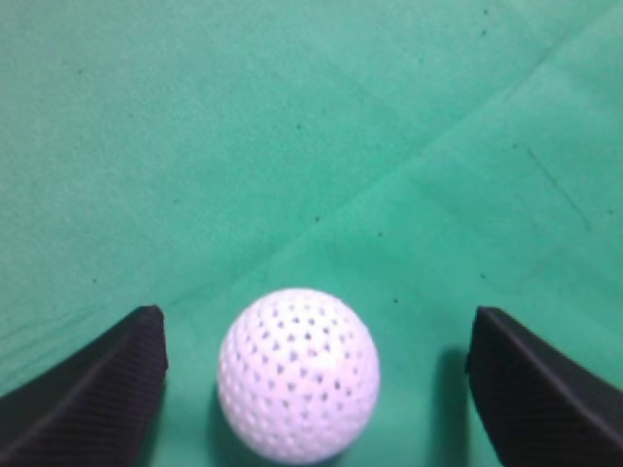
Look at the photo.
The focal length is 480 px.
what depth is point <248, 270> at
145mm.

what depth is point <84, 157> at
149mm.

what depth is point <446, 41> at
146mm.

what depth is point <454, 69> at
146mm.

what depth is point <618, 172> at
143mm.

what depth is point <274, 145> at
147mm.

